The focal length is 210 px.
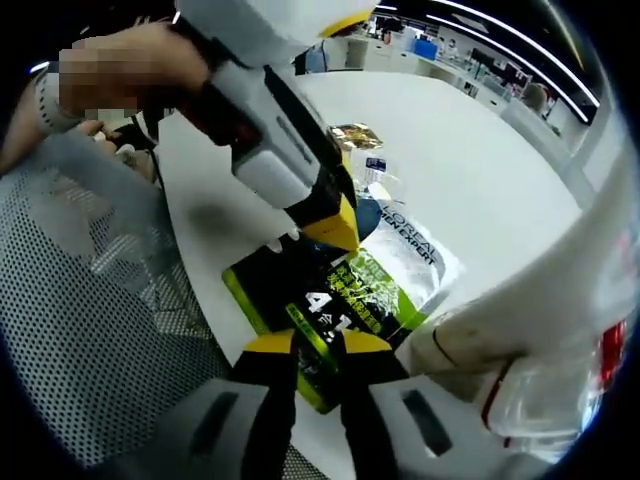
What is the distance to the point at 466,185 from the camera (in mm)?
215

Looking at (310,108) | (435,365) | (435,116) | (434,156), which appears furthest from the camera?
(435,116)

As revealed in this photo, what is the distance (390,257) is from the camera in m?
0.152

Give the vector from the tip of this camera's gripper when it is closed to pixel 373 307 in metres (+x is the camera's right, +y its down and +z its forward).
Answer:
(0.026, -0.010, 0.004)

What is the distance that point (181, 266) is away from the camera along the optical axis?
14.7 centimetres

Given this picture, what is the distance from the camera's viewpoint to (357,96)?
330mm

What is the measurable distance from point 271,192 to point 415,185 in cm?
17.6

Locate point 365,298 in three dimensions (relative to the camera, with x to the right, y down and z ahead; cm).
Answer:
(3.2, 3.9, 13.4)

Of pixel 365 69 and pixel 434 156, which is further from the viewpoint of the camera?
pixel 365 69

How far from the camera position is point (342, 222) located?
10.7 cm

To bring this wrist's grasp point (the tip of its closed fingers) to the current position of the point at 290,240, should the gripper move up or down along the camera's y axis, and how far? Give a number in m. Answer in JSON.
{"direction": "up", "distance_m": 0.055}

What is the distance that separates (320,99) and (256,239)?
28.9 cm

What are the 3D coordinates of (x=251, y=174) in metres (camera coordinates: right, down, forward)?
(-0.025, -0.024, 0.074)

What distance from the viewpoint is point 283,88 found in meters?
0.098

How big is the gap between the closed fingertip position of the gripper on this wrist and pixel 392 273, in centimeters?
5.5

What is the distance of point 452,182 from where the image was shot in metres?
0.214

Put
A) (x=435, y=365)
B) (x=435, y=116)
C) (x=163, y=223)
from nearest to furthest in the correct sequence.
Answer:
(x=435, y=365), (x=163, y=223), (x=435, y=116)

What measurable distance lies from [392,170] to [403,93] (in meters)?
0.349

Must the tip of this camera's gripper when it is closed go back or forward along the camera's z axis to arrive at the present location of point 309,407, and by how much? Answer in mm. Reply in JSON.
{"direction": "back", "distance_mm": 31}

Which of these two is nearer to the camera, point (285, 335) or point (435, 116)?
point (285, 335)

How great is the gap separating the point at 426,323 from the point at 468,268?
2.94 inches

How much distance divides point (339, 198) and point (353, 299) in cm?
6.8

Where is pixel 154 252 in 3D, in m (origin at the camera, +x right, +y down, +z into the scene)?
(-0.147, 0.012, 0.148)

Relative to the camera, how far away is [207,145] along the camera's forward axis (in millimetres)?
222

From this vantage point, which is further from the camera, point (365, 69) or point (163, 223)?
point (365, 69)

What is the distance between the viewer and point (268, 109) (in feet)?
0.227

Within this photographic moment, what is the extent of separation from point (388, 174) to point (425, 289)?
12.6cm
